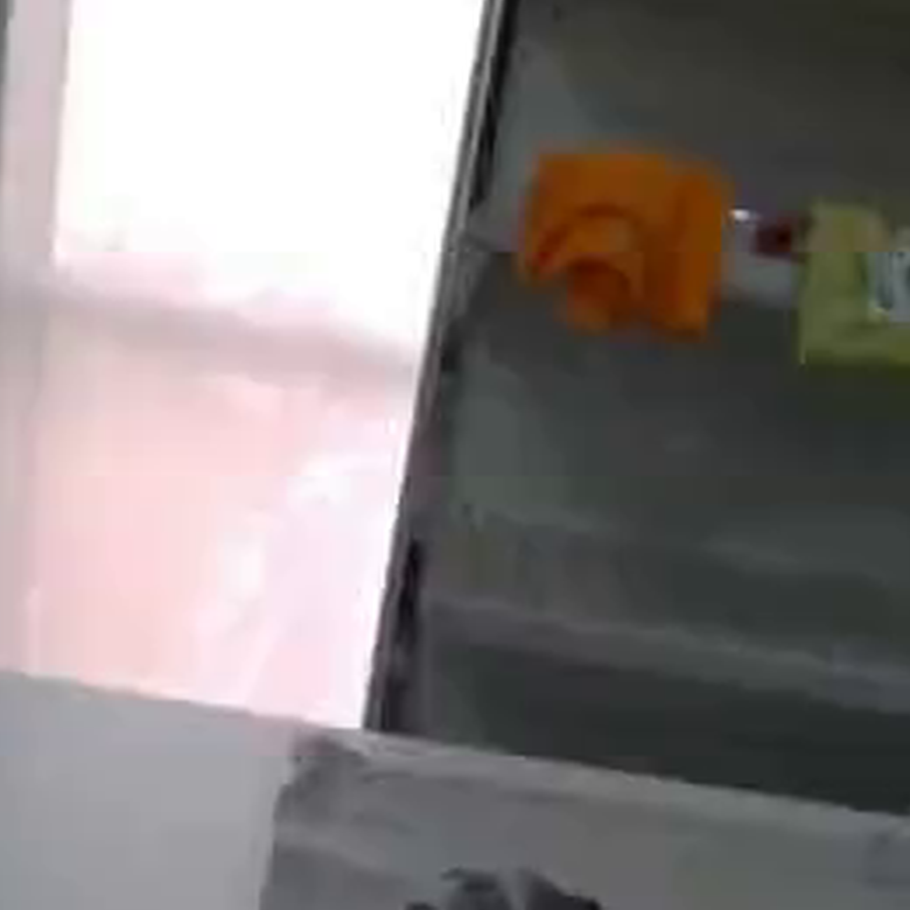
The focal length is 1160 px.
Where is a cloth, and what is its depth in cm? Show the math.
Pixel: (624, 229)
Edge pixels: (521, 229), (723, 254)
Size in pixels = √((723 - 521)² + (254 - 229)²) = 204 px
Physical size ≈ 18.3 cm
Distance = focal length × physical size / size in pixels = 1160 × 18.3 / 204 = 104.1 cm
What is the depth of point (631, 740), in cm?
153.2
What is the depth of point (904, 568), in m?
1.512
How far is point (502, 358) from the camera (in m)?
1.429
